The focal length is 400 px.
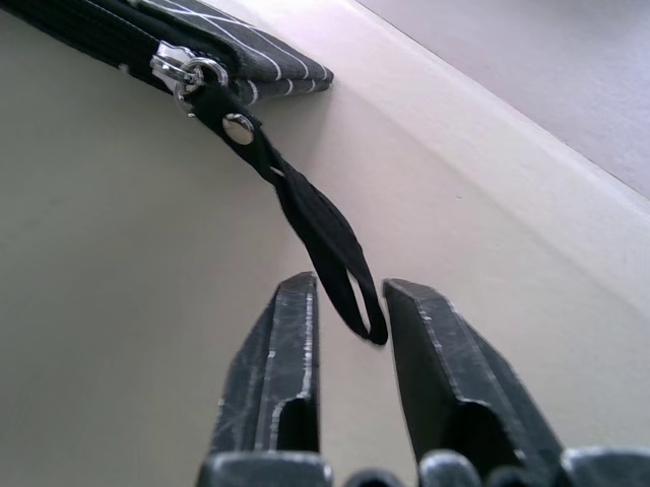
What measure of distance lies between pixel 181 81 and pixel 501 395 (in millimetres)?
89

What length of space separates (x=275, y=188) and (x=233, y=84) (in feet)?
0.105

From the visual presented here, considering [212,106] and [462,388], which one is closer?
[462,388]

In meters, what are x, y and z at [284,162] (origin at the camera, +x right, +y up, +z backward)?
(-0.008, 0.018, -0.090)

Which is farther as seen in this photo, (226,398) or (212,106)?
(212,106)

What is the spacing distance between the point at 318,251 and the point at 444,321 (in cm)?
3.0

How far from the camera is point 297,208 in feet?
0.288

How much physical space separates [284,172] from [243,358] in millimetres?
42

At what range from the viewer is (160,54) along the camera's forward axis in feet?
0.291

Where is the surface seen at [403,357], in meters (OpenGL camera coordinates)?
(0.017, -0.023, -0.080)

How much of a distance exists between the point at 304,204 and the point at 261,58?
0.051 metres

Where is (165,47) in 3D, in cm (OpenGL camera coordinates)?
(-3.5, 4.4, -9.0)

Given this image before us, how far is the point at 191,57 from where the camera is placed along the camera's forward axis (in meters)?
0.092

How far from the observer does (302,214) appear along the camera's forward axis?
0.088 meters

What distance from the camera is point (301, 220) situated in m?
0.087

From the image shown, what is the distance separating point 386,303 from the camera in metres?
0.094

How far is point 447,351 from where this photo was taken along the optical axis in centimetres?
6.6

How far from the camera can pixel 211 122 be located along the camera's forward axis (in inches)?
3.39

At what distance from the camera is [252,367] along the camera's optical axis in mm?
62
